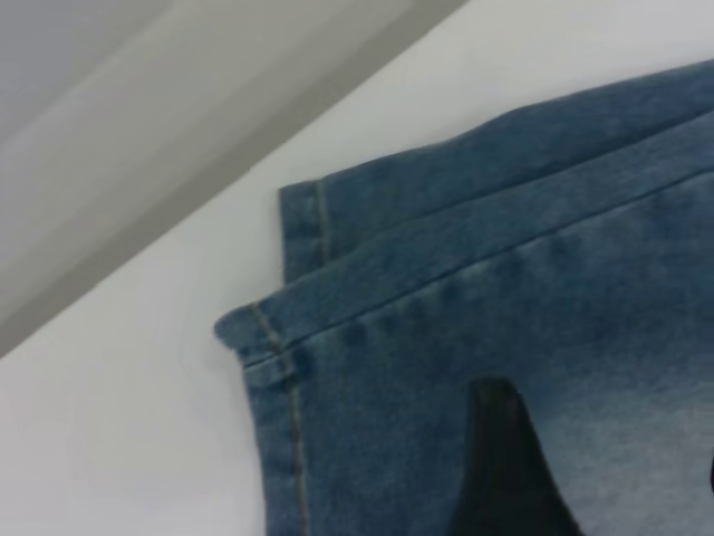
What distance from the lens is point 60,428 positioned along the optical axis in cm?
27.2

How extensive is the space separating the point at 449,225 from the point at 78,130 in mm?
175

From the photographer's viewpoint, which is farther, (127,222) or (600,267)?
(127,222)

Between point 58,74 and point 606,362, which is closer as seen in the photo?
point 606,362

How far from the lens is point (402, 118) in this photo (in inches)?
10.31

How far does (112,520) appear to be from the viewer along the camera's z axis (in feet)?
0.858

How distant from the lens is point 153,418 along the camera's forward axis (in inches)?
10.42

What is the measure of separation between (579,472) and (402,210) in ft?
0.345

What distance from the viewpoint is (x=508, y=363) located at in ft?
0.752

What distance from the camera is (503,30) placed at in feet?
0.853

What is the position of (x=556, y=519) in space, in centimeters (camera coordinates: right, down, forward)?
(2.3, 2.9, 8.2)

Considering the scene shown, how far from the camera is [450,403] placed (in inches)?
9.14

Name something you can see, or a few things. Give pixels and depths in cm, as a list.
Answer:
- pants [503, 279]: 23.1 cm

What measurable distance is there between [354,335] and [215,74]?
13.7cm

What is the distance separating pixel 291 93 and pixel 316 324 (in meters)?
0.107

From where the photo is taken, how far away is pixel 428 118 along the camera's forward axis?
0.259 m

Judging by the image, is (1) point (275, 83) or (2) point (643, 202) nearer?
(2) point (643, 202)

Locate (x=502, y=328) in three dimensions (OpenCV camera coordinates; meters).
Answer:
(0.047, 0.018, 0.231)
